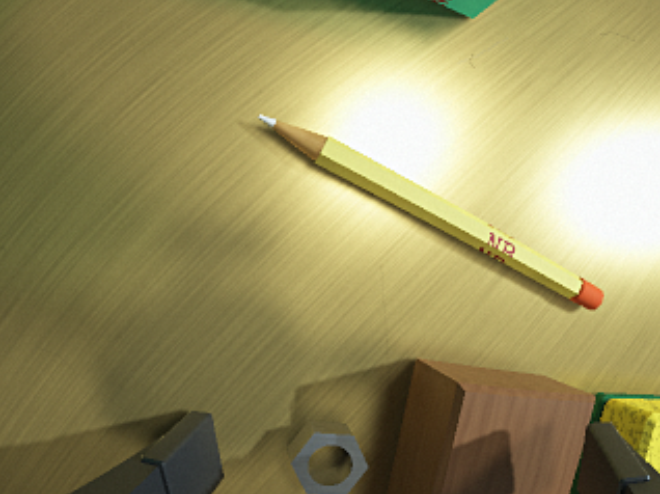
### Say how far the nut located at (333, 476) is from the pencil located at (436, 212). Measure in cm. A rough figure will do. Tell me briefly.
distance from the nut located at (333, 476) to the pencil located at (436, 212) is roughly 7 cm

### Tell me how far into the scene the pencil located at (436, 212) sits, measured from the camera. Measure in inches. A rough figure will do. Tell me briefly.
Along the camera's viewing axis, the pencil located at (436, 212) is 4 in out.

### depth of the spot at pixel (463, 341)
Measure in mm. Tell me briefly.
The distance from the camera to the spot at pixel (463, 341) is 118 mm.

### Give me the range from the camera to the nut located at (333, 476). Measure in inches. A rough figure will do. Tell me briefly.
The camera is separated from the nut located at (333, 476) by 4 in.

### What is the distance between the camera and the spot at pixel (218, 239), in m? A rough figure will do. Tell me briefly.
The spot at pixel (218, 239) sits 0.11 m from the camera.

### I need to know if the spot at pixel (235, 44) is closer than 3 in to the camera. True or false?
False.

